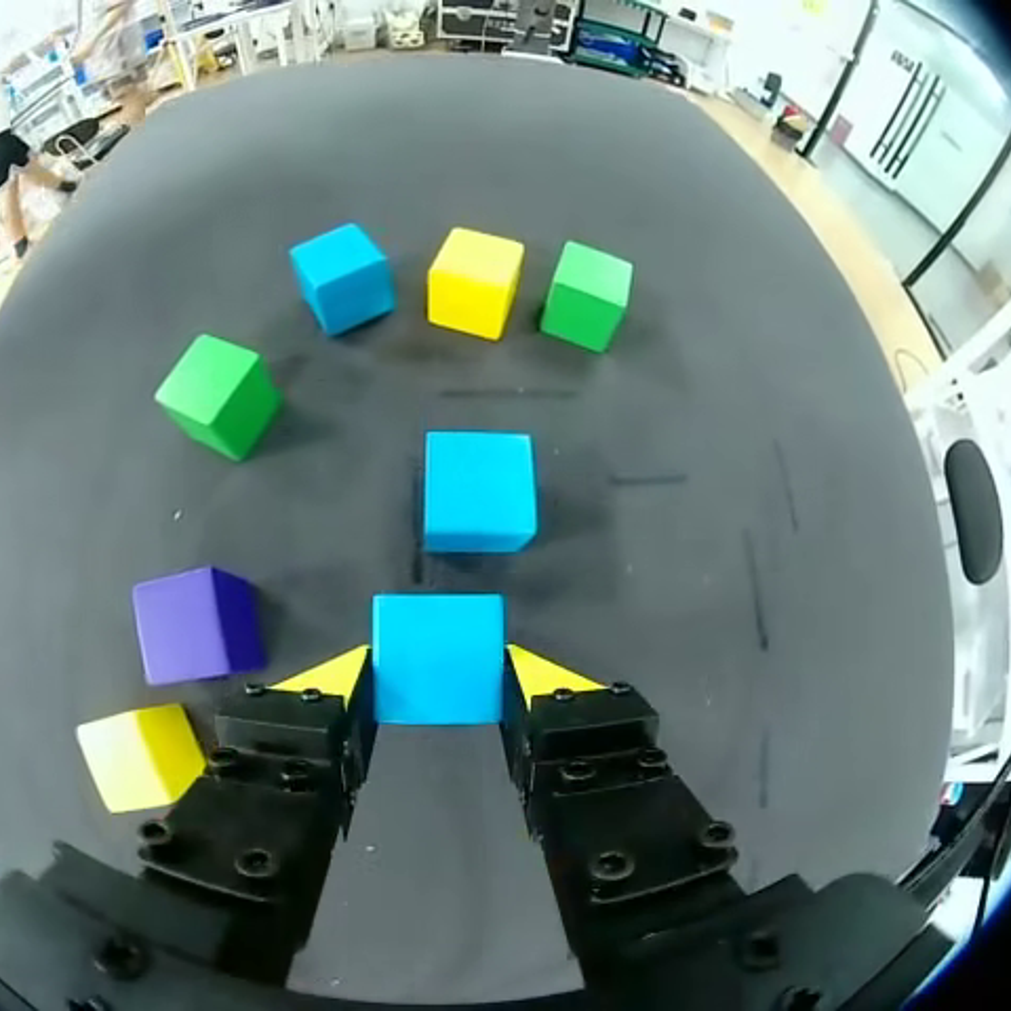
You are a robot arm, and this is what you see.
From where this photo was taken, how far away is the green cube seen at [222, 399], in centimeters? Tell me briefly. Looks like 12.5 centimeters.
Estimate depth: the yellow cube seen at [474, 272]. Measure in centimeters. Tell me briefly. Approximately 14.7 centimeters.
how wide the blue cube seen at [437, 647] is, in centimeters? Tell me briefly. 2.9 centimeters or so.
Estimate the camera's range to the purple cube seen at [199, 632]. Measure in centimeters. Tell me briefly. About 10.1 centimeters from the camera.
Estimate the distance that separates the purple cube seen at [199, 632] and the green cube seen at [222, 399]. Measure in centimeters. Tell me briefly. approx 7.1 centimeters
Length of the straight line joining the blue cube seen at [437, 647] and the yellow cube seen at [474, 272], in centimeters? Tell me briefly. Best guess: 12.6 centimeters.
